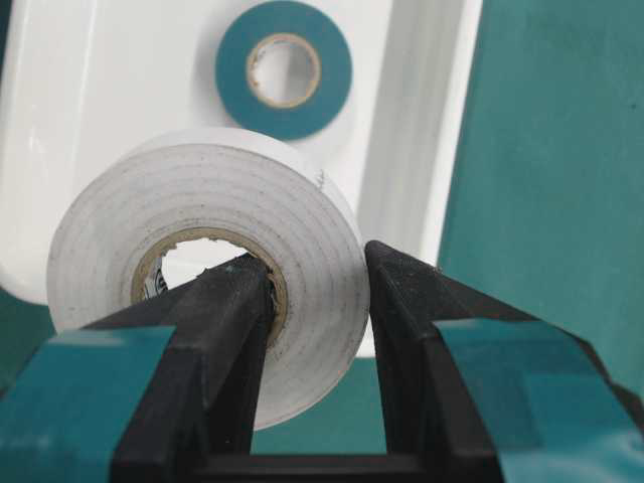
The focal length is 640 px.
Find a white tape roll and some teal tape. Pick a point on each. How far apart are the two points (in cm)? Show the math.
White tape roll: pixel (235, 183), depth ≈ 13.3 cm
Teal tape: pixel (274, 17), depth ≈ 32.4 cm
Difference across the image ≈ 10.0 cm
Depth difference = 32.4 - 13.3 = 19.1 cm
Total distance = sqrt(difference across the image^2 + depth difference^2) = sqrt(10.0^2 + 19.1^2) = 21.6 cm
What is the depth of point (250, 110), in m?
0.327
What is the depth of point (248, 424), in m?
0.132
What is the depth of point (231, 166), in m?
0.132
